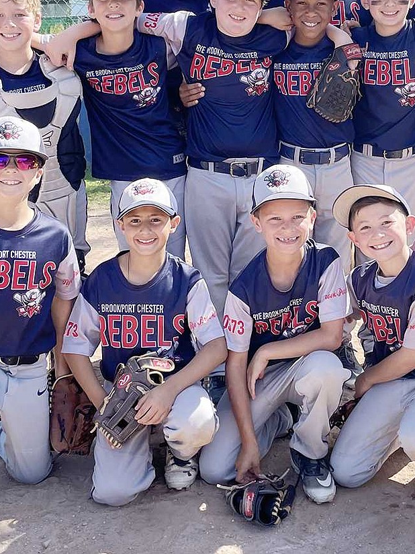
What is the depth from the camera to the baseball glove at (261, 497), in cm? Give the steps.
Edges: (225, 497), (298, 480)
Actual size across the line of sight ≈ 27.0 cm
Size in the image = √((298 - 225)² + (497 - 480)²) = 75 px
Focal length ≈ 750 px
Depth = focal length · actual size / size in the image = 750 · 27.0 / 75 = 270.0 cm
